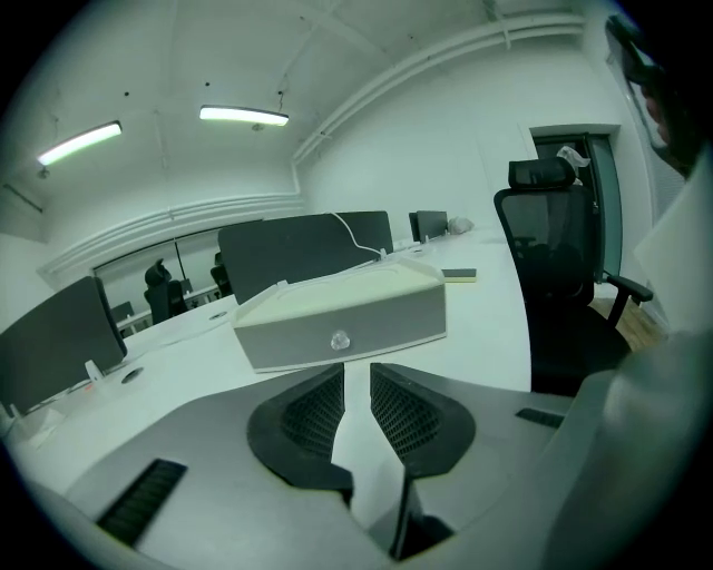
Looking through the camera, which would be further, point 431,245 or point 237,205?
point 237,205

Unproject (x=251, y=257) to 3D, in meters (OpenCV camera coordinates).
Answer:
(-0.311, -0.073, 0.445)

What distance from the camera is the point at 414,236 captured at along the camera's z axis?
1.21 m

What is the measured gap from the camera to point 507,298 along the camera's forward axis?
21.6 cm

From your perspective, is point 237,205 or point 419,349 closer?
point 419,349

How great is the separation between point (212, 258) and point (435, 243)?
3.61 m

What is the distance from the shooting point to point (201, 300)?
6.716ft

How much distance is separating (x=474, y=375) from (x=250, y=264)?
1.793 feet

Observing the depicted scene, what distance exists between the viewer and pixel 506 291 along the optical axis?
241 millimetres

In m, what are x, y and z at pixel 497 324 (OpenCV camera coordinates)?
(0.173, 0.052, 0.169)

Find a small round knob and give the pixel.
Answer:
(340, 342)

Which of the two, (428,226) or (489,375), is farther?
(428,226)

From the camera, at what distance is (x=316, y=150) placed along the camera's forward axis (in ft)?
9.44

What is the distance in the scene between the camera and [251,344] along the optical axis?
0.542 ft

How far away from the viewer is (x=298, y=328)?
164 millimetres

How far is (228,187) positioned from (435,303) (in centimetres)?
380.0

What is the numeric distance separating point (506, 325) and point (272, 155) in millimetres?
4371

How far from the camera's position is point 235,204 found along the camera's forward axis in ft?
7.84
